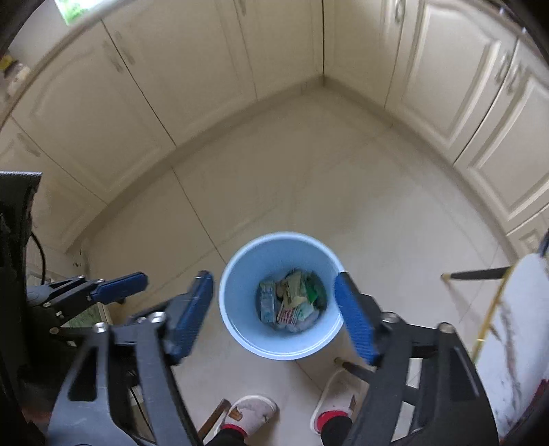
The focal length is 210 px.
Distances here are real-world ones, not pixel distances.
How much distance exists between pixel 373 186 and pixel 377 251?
22.6 centimetres

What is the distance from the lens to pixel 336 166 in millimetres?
697

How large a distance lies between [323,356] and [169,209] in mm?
694

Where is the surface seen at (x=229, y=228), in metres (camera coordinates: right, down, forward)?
(-0.133, 0.024, 0.658)

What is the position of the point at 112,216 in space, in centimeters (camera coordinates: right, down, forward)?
(-70.4, -2.0, 74.5)

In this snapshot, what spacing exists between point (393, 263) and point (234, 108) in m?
0.849

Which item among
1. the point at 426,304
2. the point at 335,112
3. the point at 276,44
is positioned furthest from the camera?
the point at 335,112

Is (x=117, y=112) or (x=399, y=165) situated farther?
(x=399, y=165)

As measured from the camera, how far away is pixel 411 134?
0.719 m

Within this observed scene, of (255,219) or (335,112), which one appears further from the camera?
(335,112)

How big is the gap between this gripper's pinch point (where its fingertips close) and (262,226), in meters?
0.518

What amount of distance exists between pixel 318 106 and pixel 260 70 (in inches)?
12.24

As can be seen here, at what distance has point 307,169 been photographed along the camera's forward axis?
27.99 inches

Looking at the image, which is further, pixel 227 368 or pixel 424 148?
pixel 424 148

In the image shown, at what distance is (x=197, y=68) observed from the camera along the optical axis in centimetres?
56.8

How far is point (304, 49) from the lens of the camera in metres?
0.726

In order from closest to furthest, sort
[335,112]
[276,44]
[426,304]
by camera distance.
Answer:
[426,304]
[276,44]
[335,112]

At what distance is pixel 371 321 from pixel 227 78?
2.861 ft

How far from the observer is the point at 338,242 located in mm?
594

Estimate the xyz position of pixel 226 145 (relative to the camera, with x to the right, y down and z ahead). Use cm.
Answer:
(-18.4, -30.4, 80.7)

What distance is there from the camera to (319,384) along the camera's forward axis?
431 mm

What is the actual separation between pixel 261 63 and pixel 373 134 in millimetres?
548

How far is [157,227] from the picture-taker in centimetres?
69.1

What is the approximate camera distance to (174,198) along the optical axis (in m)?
0.732

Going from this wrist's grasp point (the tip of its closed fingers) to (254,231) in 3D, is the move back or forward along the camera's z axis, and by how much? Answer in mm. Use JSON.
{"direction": "forward", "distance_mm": 513}

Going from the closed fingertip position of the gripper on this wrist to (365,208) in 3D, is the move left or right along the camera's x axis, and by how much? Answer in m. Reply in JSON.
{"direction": "right", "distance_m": 0.295}

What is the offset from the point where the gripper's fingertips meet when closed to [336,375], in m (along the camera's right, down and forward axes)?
(0.170, 0.375, 0.309)
